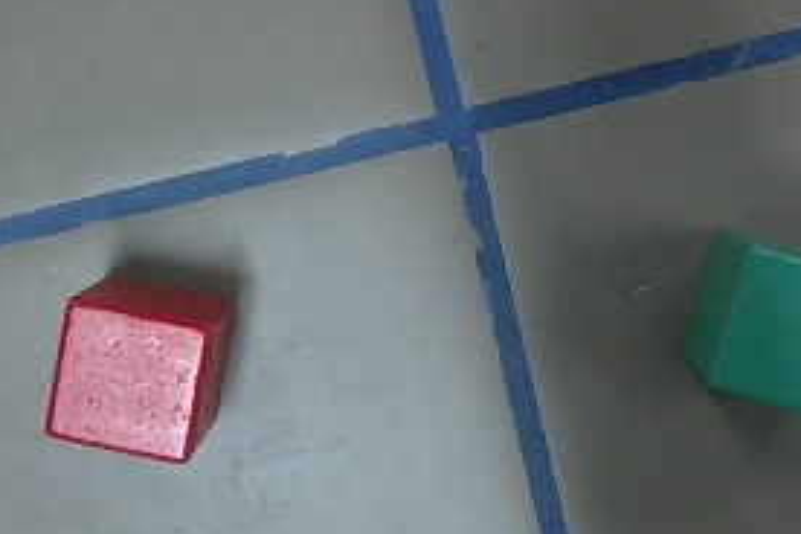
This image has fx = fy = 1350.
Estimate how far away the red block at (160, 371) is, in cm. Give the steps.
Actual span ≈ 5.4 cm
Opposite edges: (60, 351), (219, 383)
Span in pixels = √((219 - 60)² + (383 - 351)²) = 162 px
Depth = focal length · actual span / span in pixels = 1350 · 5.4 / 162 = 45.0 cm
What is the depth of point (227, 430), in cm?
49.4
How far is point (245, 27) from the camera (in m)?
0.476
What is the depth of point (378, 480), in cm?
49.4
